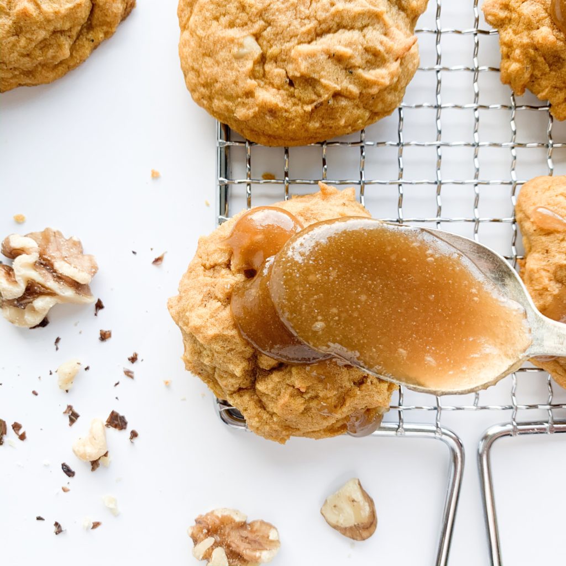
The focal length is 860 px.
Input: the depth at the chopped walnut crumb located at (92,443)? Reply in plain English.
Output: Maybe 25.1 cm.
Input: Looking at this photo, is the golden brown cookie located at (255,371) farther from the camera than the point at (420,465)? Return a boolean.
Output: false
Input: For this image, determine the depth of the point at (280,294). Reply in plain English.
Output: Looks like 19.5 cm.
Input: the depth at the walnut piece located at (351,511)? Reply in plain English.
Output: Its depth is about 25.1 cm.
Input: dist the walnut piece located at (351,511) to the chopped walnut crumb located at (92,443)? Reply in plain English.
Output: Close to 7.9 cm.
Input: please estimate depth for the point at (383,393)
Reply in plain English.
Output: Its depth is about 21.6 cm.
Input: Under 11 cm from the camera, the point at (143,288)? Return a boolean.
Output: false
